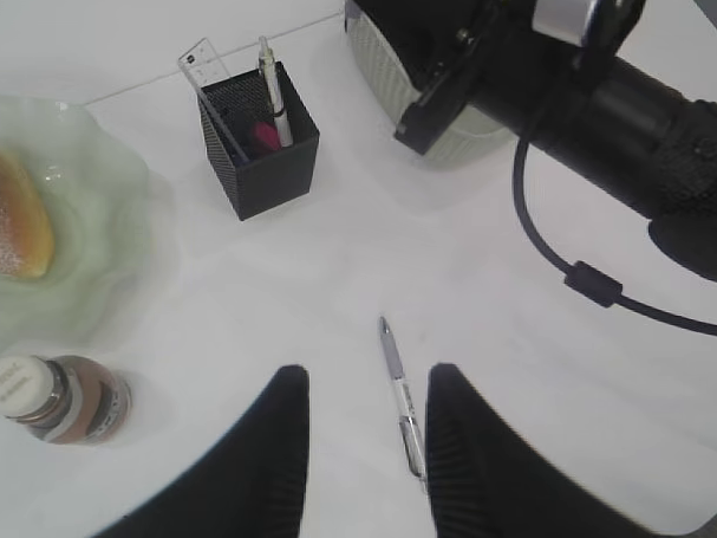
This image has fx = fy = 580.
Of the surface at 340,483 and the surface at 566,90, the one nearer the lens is the surface at 566,90.
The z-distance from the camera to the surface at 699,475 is fifty-three centimetres.
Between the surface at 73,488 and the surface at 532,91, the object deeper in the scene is the surface at 73,488.
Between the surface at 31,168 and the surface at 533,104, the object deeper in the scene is the surface at 31,168.
